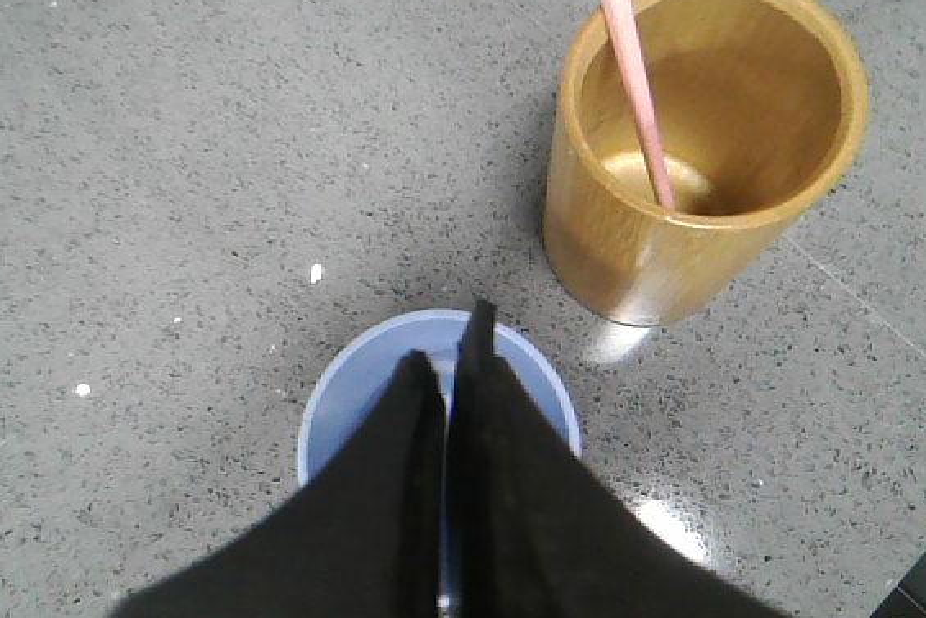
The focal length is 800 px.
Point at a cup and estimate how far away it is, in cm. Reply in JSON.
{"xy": [756, 71], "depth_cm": 25.3}
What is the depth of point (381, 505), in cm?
7.3
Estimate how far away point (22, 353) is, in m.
0.34
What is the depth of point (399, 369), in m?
0.11
